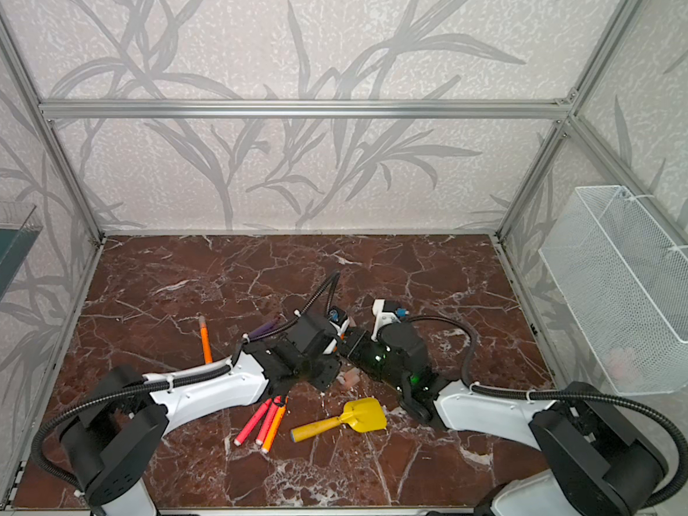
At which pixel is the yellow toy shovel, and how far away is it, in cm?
(365, 415), 89.8 cm
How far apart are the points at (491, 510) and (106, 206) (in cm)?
111.9
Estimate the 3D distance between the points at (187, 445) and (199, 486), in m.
0.082
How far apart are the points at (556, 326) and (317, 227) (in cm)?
67.5
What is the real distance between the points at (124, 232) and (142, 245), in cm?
8.8
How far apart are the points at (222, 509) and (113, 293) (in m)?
0.595
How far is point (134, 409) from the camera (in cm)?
49.8
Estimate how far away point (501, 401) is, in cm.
55.5
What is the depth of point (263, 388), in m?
0.605
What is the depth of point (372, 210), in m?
1.229
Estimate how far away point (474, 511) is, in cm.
69.5
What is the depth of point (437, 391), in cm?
66.0
